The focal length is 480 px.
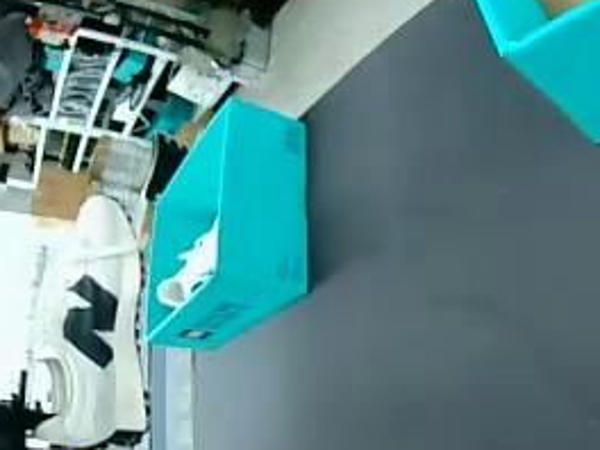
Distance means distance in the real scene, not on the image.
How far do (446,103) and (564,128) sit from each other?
162 millimetres

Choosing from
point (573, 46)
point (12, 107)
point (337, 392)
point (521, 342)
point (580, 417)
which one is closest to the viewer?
point (573, 46)

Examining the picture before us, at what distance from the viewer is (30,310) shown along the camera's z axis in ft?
13.13

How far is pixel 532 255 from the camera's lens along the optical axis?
36.9 centimetres

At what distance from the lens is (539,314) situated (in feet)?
1.14

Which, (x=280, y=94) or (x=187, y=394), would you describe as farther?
(x=280, y=94)

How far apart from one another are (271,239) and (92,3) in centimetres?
306.4

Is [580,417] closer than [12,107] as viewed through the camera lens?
Yes

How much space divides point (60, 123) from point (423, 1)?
318.5cm

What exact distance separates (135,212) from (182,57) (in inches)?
46.16

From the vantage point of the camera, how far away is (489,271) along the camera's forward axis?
40.3 centimetres

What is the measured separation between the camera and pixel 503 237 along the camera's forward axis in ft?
1.31

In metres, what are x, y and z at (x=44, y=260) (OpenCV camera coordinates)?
(-2.451, 0.189, 4.112)

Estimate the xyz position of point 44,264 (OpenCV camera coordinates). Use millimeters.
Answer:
(-2443, 231, 4094)

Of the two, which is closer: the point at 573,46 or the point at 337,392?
the point at 573,46

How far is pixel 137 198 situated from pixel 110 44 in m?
1.30

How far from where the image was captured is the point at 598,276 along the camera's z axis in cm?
31.1

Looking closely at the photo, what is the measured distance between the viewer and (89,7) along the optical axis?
2.85 meters

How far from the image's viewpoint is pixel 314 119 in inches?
30.25

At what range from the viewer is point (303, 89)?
8.901ft

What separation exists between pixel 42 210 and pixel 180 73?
140.5 centimetres

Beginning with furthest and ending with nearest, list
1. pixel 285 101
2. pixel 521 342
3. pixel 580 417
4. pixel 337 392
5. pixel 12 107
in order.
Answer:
1. pixel 12 107
2. pixel 285 101
3. pixel 337 392
4. pixel 521 342
5. pixel 580 417

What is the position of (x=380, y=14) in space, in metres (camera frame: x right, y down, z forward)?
(0.354, -1.086, 2.246)
